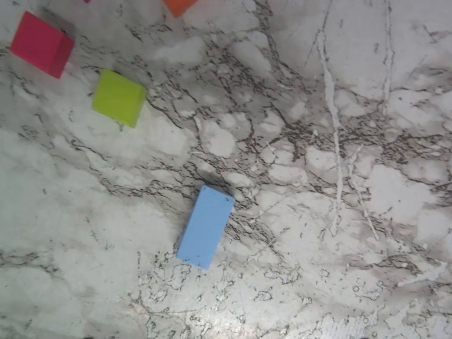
Prompt: From the camera's view, which side of the light blue block located at (214,204) should I push, right or left, to slide it away from the yellow-green block located at (120,95)?
Response: Left.

Prompt: If a zoomed-in crop is centered on the light blue block located at (214,204) and I want it on the yellow-green block located at (120,95) instead, which way do I slide the crop, left or right?
Response: Left.

